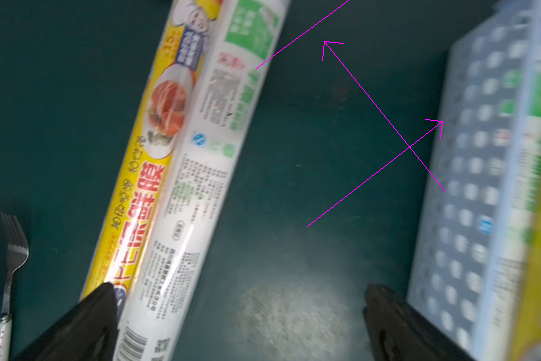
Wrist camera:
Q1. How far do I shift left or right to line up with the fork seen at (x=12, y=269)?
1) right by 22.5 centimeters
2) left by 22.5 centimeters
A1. 2)

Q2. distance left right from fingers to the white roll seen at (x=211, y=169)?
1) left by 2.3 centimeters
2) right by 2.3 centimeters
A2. 1)

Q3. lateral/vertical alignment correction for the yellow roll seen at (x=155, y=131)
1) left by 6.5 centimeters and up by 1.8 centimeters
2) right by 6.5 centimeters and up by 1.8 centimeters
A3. 1)

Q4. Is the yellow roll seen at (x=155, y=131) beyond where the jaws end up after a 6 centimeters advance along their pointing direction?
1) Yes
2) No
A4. 1)

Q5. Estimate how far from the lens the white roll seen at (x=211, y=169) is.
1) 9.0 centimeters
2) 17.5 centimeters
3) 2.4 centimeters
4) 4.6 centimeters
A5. 2)

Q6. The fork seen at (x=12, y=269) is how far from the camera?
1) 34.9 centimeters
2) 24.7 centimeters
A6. 2)

